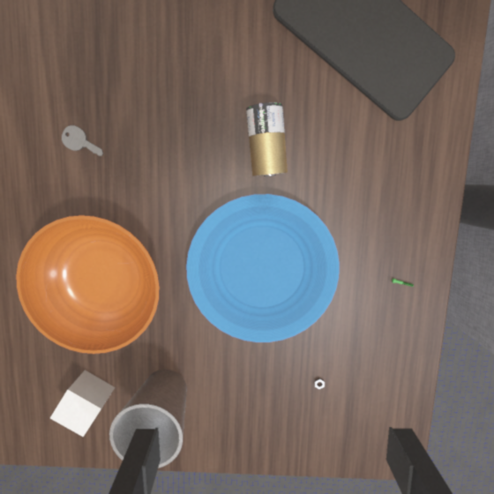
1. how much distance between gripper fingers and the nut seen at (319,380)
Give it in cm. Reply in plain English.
About 26.5 cm.
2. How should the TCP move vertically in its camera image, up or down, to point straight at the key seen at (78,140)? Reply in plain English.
Head up to aim at the key seen at (78,140).
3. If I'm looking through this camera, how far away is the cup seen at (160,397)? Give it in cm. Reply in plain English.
Estimated at 33.7 cm.
